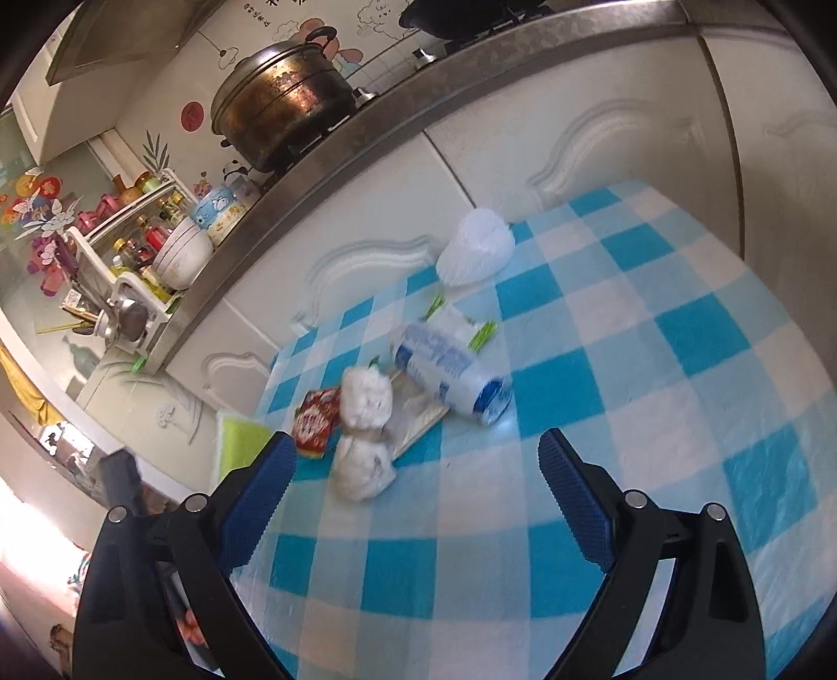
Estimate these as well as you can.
object length the bottle at (449, 371): 9.9 cm.
the bottle at (449, 371) measured width: 3.7 cm.
the bottle at (449, 371) camera distance: 20.4 cm.
nearest pick (the blue checked cloth at (637, 338), the dish rack at (158, 308)): The blue checked cloth.
